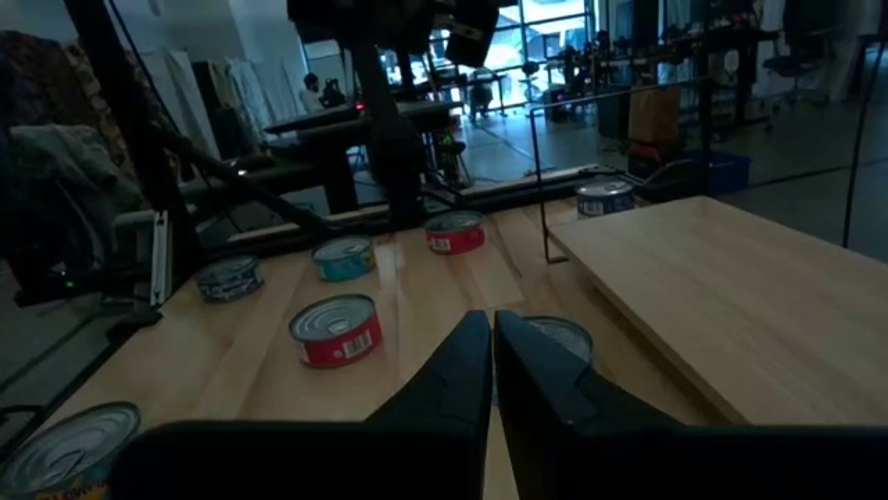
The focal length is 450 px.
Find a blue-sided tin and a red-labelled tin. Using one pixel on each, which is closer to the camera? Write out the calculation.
Blue-sided tin: at (343, 257), depth ≈ 59.3 cm
Red-labelled tin: at (335, 328), depth ≈ 41.9 cm
Compare the depths: 41.9 < 59.3
Closer: red-labelled tin
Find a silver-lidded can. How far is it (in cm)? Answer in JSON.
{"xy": [57, 467], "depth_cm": 30.6}
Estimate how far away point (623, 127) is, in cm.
392.5
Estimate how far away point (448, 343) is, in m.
0.085
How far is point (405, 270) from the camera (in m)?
0.601
